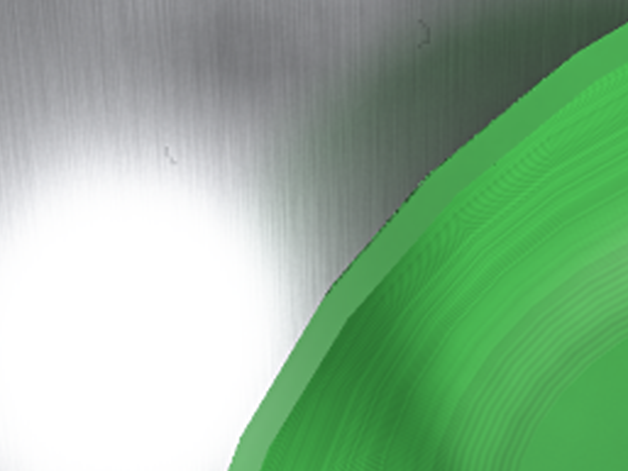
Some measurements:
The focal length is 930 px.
<question>How far is the bowl at pixel x=555, y=420 from me, looking through this camera?</question>
<answer>I'd say 0.151 meters.</answer>
<question>depth from camera for the spot at x=255, y=115</question>
<answer>It's 0.142 meters away.</answer>
<question>In this picture, how far from the camera is the spot at x=40, y=25?</question>
<answer>The camera is 0.137 meters from the spot at x=40, y=25.</answer>
<question>How far does the spot at x=465, y=118 sit from the bowl at pixel x=555, y=420?</question>
<answer>That's roughly 0.050 meters.</answer>
<question>depth of the spot at x=8, y=93</question>
<answer>Looks like 0.138 meters.</answer>
